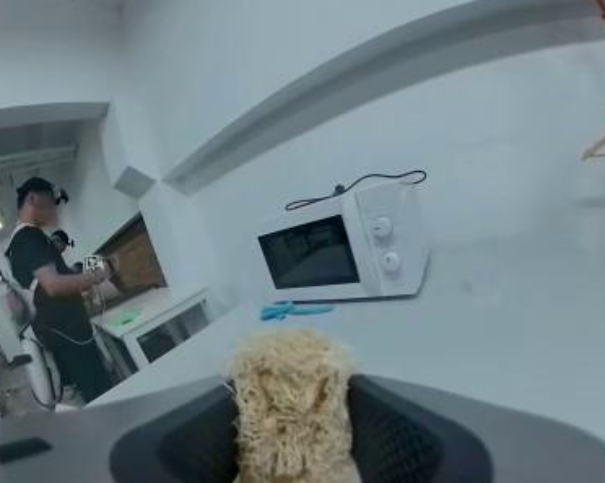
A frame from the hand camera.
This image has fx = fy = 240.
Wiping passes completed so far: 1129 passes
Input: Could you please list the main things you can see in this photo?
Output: Microwave, power cord, blue object, shaggy beige item, gripper, people, tables, hanger.
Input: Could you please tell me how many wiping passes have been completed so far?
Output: So far, 1129 wiping passes have been completed.
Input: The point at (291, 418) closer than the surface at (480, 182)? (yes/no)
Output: yes
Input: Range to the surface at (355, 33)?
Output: about 67.8cm
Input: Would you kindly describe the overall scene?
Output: A gripper holds a shaggy, beige, fibrous item above a white surface, where a white microwave sits with its black cord resting on top and a blue object lies in front. On the left, people in dark clothing and caps are standing by another white table in a room with white walls.
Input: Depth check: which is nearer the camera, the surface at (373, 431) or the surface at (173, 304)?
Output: the surface at (373, 431)
